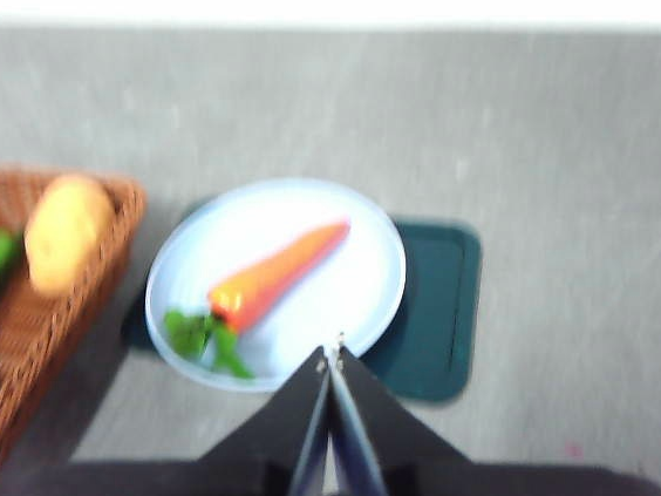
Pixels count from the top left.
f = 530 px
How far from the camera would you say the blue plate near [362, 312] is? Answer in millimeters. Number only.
403
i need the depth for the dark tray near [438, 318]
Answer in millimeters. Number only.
400
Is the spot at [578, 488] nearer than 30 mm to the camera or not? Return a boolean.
false
